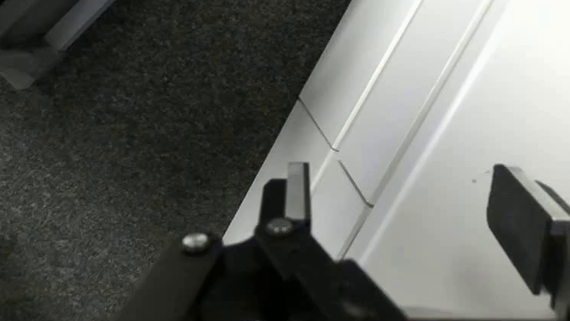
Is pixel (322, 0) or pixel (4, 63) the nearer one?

pixel (4, 63)

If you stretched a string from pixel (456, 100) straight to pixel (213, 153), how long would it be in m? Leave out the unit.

1.04

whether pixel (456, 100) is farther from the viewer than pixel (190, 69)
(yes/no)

No

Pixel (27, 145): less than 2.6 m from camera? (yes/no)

Yes

